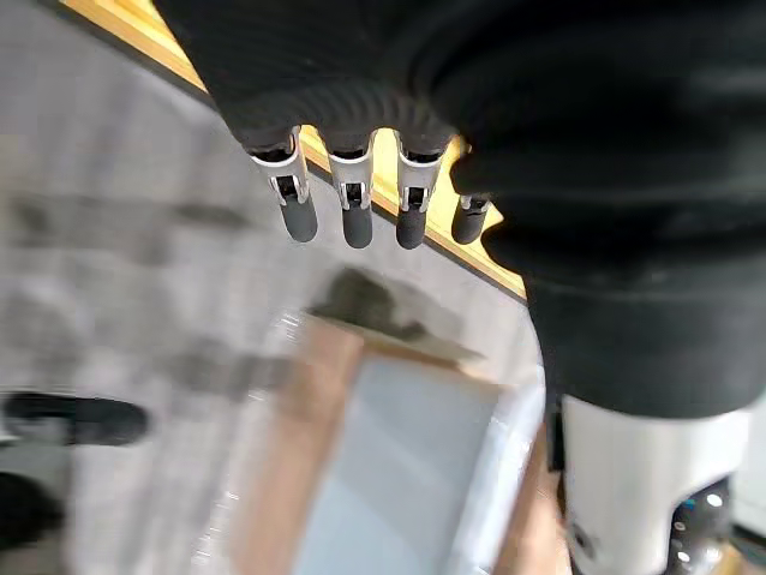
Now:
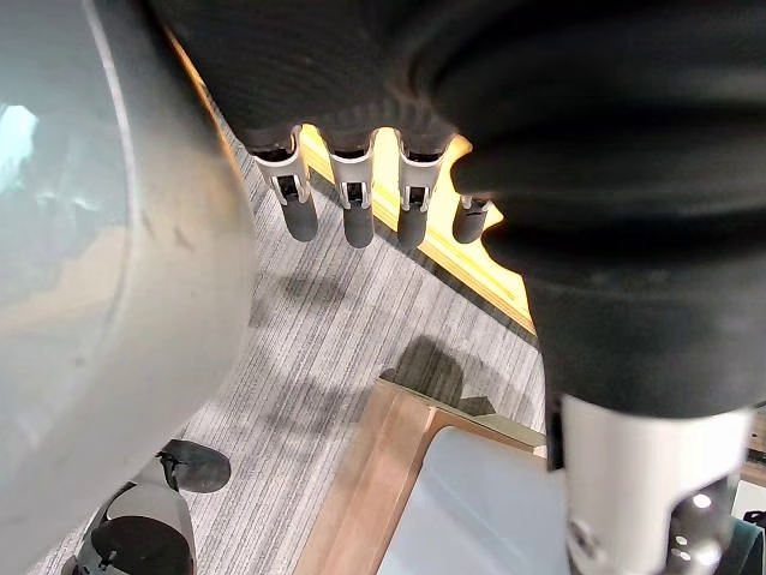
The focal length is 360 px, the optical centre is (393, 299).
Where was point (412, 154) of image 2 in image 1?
on the gripper
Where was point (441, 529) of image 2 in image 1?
[364, 447]
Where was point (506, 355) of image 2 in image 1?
[440, 280]
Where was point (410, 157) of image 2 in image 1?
on the gripper
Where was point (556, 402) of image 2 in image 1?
on the gripper
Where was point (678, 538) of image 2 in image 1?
moved
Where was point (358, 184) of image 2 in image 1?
on the gripper
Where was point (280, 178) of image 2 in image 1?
on the gripper
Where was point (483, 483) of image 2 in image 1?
[400, 401]
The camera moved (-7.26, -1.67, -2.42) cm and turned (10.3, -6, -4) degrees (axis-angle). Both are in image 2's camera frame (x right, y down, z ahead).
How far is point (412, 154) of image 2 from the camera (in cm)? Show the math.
Same point in image 1: it moves with the camera, so can't triangulate
Depth ≈ 12.3 cm
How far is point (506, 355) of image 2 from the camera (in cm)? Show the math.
Same point in image 1: (440, 280)
Lens distortion: small
Without the rotation = (440, 280) rotated by (-10.3, 6, 4) degrees = (479, 350)
Shift in x = 479 - 506 = -27 px
Pixels from centre = 479 - 393 = 86 px
Depth = (focal length * move right - pixels from centre * move ahead) / shift = (360 * (-7.26) - 86 * (-2.42)) / (-27) = (-2613.6 - (-208.12)) / (-27) = -2405.48 / (-27) = 89.1 cm
